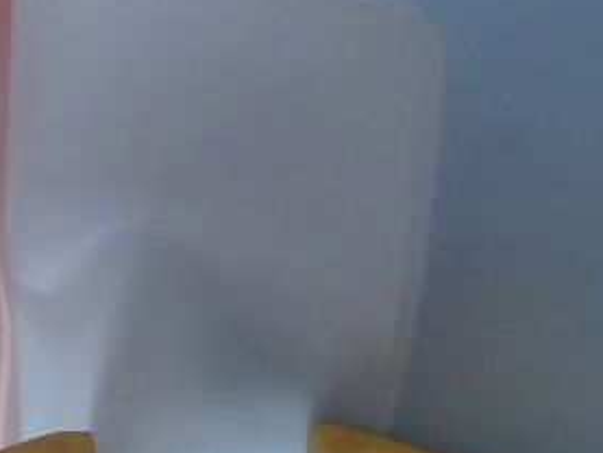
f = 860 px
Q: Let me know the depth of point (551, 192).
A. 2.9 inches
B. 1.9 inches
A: A
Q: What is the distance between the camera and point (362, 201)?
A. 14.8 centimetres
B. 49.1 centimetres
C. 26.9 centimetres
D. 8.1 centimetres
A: D
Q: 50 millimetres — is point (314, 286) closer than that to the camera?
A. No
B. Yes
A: A
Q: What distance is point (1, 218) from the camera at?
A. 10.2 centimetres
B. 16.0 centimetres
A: A
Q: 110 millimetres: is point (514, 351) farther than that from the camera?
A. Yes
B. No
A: B
